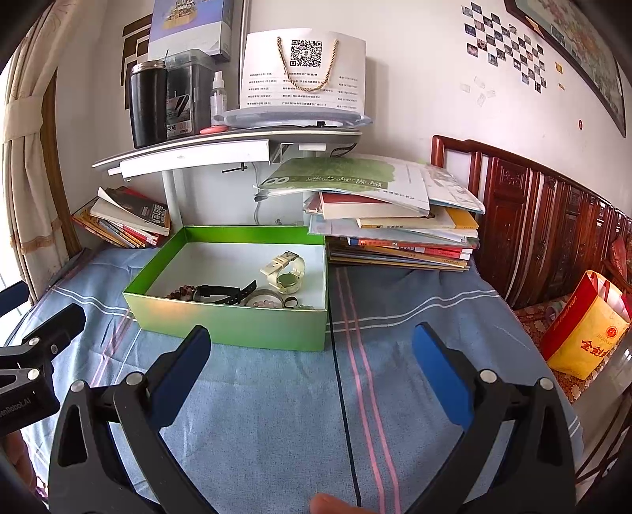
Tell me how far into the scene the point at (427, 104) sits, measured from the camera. 48 cm
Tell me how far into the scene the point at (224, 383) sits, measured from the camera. 24 cm
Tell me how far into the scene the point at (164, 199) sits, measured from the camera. 58 cm
